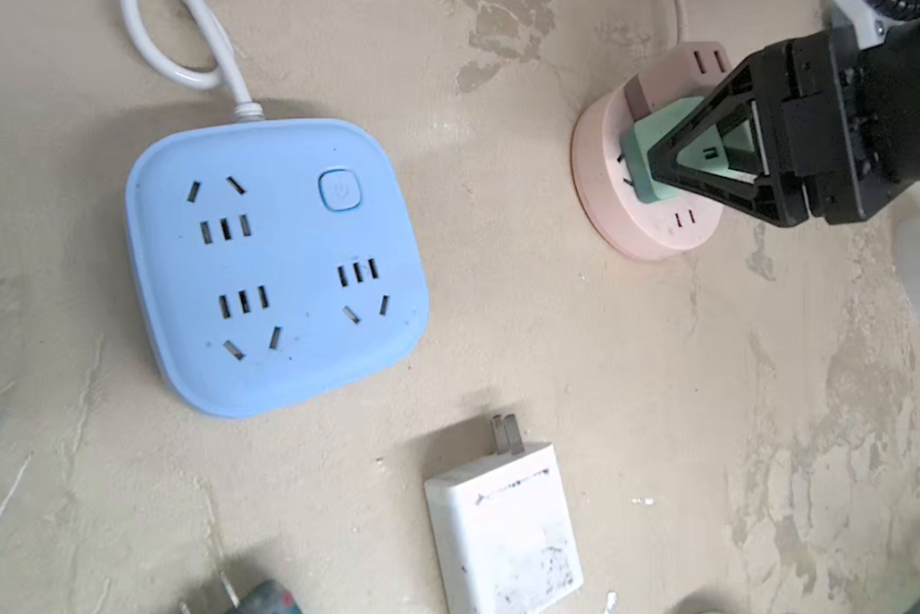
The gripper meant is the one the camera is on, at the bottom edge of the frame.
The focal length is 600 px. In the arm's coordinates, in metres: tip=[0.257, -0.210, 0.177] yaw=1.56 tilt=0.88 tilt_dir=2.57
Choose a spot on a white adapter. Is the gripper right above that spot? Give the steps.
White adapter: pixel (494, 502)
Going straight down, the gripper lands at: (284, 476)
Error right in the picture ≈ 0.074 m
Error up in the picture ≈ -0.011 m
Picture right, in the arm's axes = (cos(yaw), sin(yaw)) = (cos(1.56), sin(1.56)) = (0.011, 1.000)
Picture up, in the arm's axes = (-sin(yaw), cos(yaw)) = (-1.000, 0.011)
Move = error right × picture right + error up × picture up = 0.074 × (0.011, 1.000) + (-0.011) × (-1.000, 0.011) = (0.012, 0.074) m
Target = tip + move = (0.257, -0.210) + (0.012, 0.074) = (0.269, -0.136) m
Distance to move = √(0.012² + 0.074²) = 0.075 m
Lined up (within 0.02 m)? 0.075 ≥ 0.02, so no
